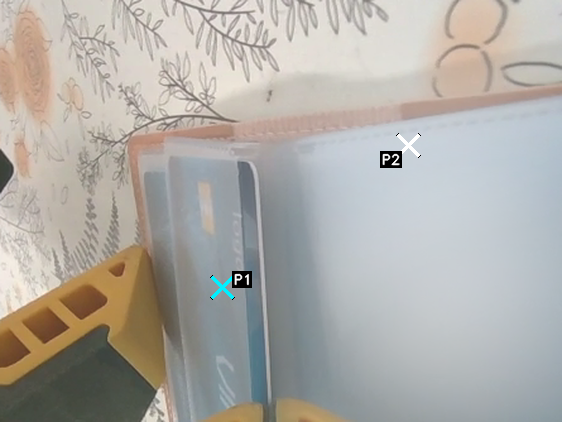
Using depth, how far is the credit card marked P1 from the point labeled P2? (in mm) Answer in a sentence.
The point labeled P2 lies at a distance from the credit card marked P1 of about 54 millimetres.
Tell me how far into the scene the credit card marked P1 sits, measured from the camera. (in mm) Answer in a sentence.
The credit card marked P1 sits 113 millimetres from the camera.
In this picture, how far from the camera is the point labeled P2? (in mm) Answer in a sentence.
The point labeled P2 has a depth from the camera of 82 millimetres.
